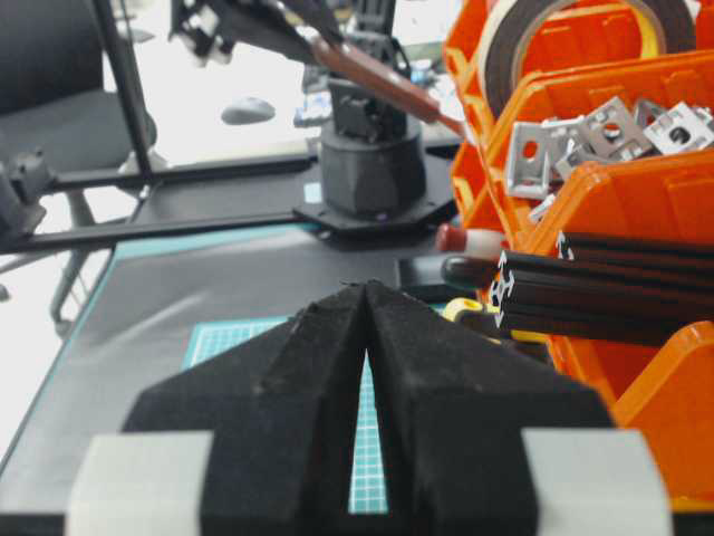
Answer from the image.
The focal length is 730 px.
In this photo, does the spot at (39, 469) lie less than 370 millimeters from the point the shot was taken from? Reply YES or NO.

NO

How far is the spot at (548, 515) from where the picture was taken?

Roughly 61 millimeters

If you measured from the camera, how much farther would the spot at (489, 95) be than the spot at (103, 497)?

Roughly 321 millimeters

Next: the spot at (632, 281) or the spot at (685, 342), which is closer to the camera?

The spot at (685, 342)

What's the camera's distance to the spot at (277, 206)?

Roughly 830 millimeters

Next, the distance between the spot at (548, 515) and the spot at (489, 95).

Roughly 349 millimeters

Taking depth into account, what's the distance between the spot at (277, 206) and the spot at (685, 342)?

Roughly 681 millimeters

